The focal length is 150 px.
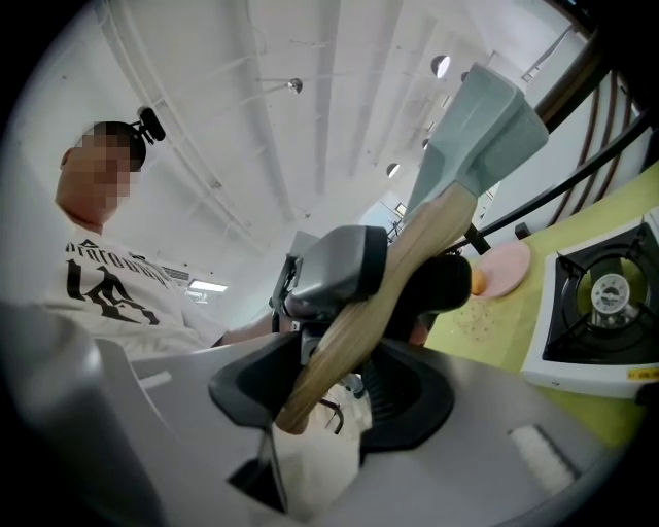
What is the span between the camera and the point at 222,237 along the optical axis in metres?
3.06

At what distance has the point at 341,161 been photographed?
4.67m

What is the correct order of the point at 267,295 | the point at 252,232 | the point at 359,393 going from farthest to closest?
the point at 267,295 → the point at 252,232 → the point at 359,393

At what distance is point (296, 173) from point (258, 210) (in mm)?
1346

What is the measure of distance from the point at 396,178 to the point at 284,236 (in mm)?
5277

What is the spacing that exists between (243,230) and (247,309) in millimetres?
2573

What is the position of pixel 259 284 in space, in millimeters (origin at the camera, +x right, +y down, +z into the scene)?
(-2219, 905, 4538)

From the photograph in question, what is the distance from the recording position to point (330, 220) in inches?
208.45

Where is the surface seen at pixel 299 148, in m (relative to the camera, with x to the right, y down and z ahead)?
(-0.740, -2.461, 3.123)

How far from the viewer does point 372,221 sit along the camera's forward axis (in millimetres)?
6400

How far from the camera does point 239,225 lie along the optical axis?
3.05 metres

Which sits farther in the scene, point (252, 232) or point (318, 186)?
point (318, 186)

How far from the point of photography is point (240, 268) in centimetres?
433.0

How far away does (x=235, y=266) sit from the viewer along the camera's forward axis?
411.4 centimetres

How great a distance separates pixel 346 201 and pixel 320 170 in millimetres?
1581

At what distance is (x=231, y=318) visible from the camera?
421.9 cm

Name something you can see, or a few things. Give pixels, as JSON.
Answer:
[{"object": "pan", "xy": [480, 128]}]

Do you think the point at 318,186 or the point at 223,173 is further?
the point at 318,186
